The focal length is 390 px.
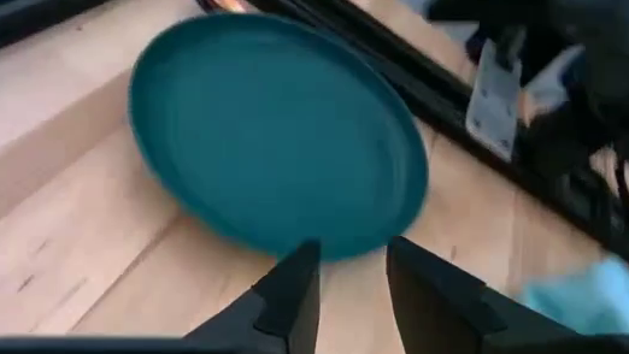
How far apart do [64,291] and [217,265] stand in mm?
69

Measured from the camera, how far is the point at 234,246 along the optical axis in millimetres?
214

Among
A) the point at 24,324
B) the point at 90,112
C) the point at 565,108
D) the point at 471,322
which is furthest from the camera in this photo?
the point at 565,108

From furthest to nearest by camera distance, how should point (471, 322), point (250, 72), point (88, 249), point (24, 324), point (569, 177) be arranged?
point (569, 177)
point (250, 72)
point (88, 249)
point (24, 324)
point (471, 322)

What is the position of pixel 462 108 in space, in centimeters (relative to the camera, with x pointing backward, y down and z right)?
(-36.7, -6.4, 13.9)

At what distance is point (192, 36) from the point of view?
25.7cm

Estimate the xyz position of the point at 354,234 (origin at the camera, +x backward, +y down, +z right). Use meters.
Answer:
(-0.241, 0.036, 0.025)

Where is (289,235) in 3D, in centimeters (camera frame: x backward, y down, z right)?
(-22.6, 3.4, -1.4)

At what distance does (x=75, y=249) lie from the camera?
0.596ft

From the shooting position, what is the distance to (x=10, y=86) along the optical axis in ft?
0.697

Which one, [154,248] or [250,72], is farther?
[250,72]

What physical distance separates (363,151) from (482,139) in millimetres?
128

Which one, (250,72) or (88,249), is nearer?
(88,249)

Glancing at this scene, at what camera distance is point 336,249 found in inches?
8.87

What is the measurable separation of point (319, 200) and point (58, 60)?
177 mm

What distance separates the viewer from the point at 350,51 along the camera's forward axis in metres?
0.308

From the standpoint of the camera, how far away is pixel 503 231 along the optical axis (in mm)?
313

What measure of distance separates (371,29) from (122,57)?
0.736 ft

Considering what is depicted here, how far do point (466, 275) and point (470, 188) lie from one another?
0.270 m

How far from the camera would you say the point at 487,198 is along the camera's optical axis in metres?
0.329

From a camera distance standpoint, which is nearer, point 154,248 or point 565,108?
point 154,248

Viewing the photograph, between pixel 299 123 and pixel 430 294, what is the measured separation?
21.7cm

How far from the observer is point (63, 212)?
0.618ft
